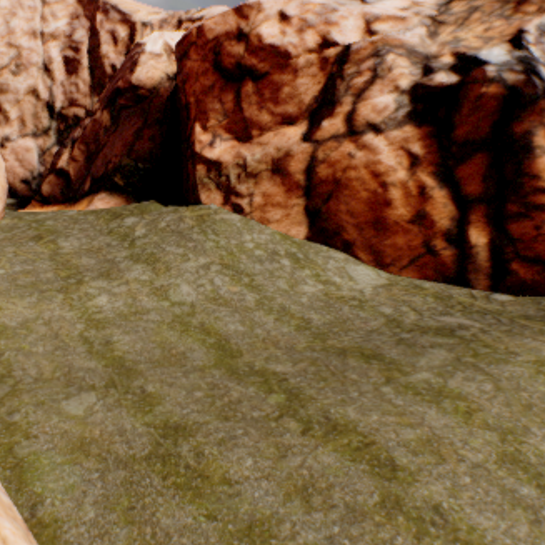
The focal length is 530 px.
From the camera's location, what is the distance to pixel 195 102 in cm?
2826

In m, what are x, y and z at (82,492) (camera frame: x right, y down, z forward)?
(-3.46, 3.97, 9.33)

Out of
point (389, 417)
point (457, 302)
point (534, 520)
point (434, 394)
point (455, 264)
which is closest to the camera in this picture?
point (534, 520)

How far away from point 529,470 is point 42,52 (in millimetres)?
54541

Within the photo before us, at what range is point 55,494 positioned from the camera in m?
9.20

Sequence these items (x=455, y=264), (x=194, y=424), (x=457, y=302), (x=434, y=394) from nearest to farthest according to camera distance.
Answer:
(x=194, y=424), (x=434, y=394), (x=457, y=302), (x=455, y=264)

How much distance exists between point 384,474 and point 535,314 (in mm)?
11088

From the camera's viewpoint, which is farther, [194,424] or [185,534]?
[194,424]

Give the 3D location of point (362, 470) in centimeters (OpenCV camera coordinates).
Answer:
(156, 369, 1071)

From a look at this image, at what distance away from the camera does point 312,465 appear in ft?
35.2

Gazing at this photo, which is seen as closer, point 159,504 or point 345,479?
point 159,504

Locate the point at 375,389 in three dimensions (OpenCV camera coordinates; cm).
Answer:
(233, 276, 1371)

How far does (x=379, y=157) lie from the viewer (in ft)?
76.2

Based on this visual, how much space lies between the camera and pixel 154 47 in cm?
3472

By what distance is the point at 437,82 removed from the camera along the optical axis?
895 inches

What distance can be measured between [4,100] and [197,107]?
108ft

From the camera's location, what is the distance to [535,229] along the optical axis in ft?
71.4

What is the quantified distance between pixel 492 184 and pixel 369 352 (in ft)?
33.4

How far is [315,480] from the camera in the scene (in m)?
10.3

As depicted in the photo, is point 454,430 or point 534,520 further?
point 454,430

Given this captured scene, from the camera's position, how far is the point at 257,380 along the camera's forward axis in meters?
13.8

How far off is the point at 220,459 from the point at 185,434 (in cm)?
110

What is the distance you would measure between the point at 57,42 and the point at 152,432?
167ft
